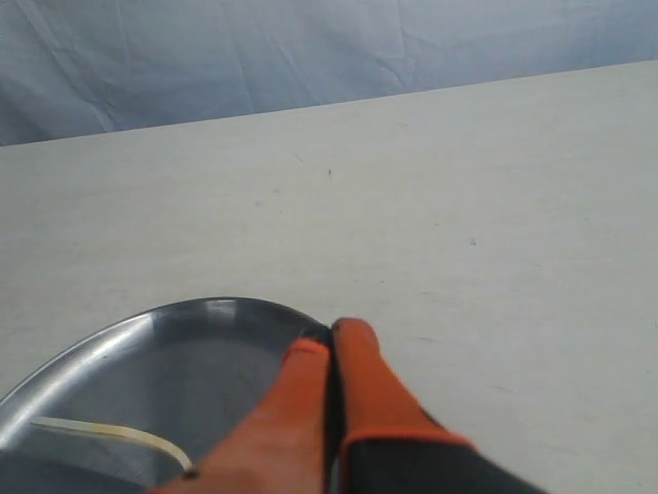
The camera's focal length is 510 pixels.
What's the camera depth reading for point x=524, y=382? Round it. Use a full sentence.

The distance between the lens and point x=524, y=382 is 31 cm.

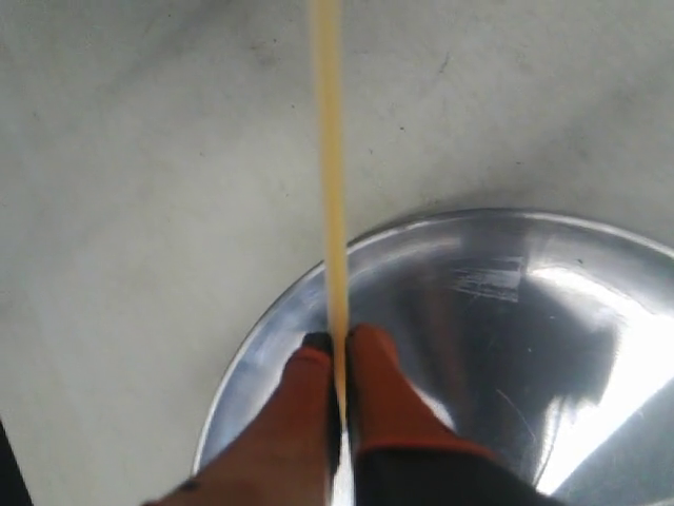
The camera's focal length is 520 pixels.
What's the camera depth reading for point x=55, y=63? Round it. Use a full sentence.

The distance between the lens and point x=55, y=63 is 28 cm.

